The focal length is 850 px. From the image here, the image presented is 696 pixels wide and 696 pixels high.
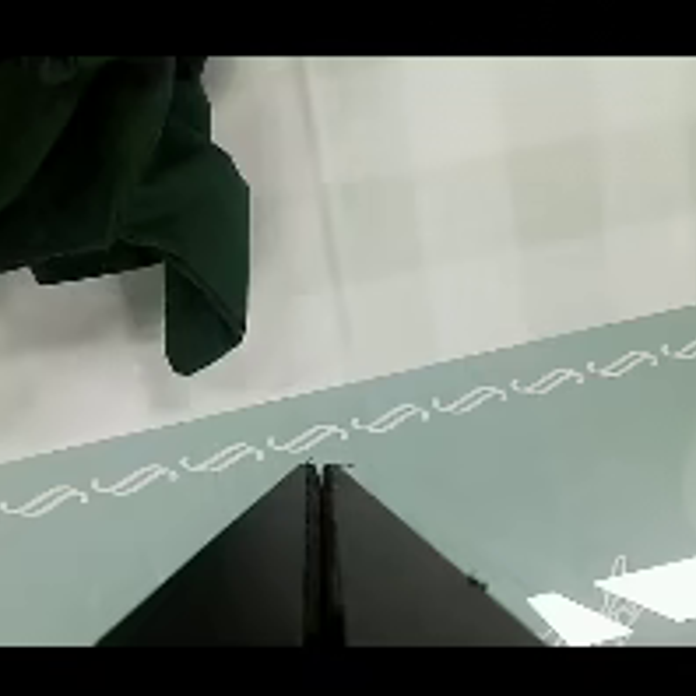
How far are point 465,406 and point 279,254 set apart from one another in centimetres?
10.0

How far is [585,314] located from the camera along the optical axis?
0.356m

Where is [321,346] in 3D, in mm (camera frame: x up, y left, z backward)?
(1, 10, -332)

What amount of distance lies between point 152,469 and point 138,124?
5.17 inches

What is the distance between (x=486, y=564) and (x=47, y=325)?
20.6 centimetres

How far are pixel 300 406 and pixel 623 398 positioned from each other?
14.1 centimetres

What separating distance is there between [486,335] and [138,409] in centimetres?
14.2

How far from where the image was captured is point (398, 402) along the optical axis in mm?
343

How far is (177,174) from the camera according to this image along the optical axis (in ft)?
0.929

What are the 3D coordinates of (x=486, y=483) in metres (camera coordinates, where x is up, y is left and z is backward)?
(-0.057, -0.059, -0.357)

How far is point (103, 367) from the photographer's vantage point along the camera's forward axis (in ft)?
1.033

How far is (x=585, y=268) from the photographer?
352 mm

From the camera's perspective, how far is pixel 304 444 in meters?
0.335

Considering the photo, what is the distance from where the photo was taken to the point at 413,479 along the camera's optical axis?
34.9 cm

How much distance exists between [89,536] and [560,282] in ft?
0.703

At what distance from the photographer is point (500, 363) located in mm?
351

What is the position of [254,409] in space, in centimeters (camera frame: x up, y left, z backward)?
(-2.4, 3.6, -32.8)

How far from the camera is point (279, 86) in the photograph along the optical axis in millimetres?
313
